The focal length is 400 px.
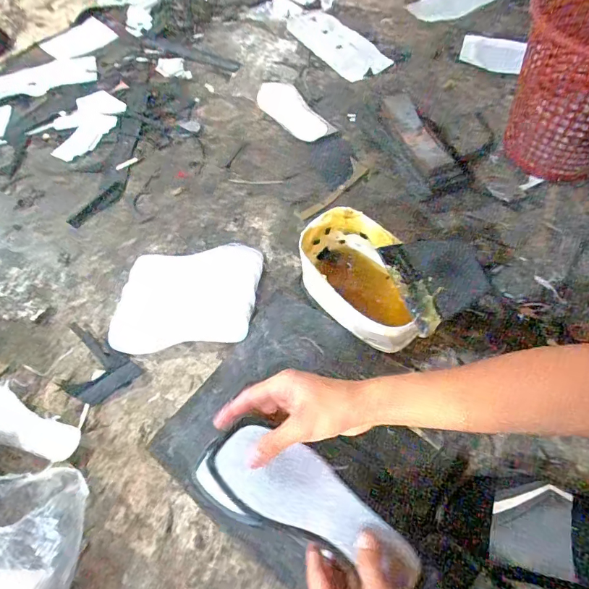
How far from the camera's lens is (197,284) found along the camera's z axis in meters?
0.662

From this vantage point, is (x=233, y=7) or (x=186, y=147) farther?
(x=233, y=7)

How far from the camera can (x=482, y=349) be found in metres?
0.589

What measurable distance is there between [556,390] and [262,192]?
0.581 metres

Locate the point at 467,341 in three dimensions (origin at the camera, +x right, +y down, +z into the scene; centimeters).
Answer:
(25.7, 7.0, 59.4)

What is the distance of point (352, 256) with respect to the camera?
658 millimetres

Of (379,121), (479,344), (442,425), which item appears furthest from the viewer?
(379,121)

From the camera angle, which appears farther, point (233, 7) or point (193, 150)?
point (233, 7)

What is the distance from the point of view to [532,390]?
14.06 inches

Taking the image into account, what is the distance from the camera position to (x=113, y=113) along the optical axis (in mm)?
885

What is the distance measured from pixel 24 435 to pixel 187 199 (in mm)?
472

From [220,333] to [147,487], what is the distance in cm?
23.4

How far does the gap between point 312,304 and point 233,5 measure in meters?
0.942

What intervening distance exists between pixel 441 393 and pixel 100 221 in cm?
66.6

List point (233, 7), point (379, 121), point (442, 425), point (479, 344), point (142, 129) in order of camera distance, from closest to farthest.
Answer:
point (442, 425)
point (479, 344)
point (379, 121)
point (142, 129)
point (233, 7)

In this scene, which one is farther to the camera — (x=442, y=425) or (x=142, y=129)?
(x=142, y=129)

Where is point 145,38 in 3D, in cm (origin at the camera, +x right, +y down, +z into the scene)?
(-38.5, -65.9, 103.2)

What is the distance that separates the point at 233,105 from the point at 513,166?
589 millimetres

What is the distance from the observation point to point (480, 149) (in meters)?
0.748

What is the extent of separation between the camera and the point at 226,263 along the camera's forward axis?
66.2 centimetres

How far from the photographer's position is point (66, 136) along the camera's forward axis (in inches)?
33.91

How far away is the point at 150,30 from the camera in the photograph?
1044 mm

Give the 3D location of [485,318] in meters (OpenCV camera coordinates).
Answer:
(0.289, 0.037, 0.605)
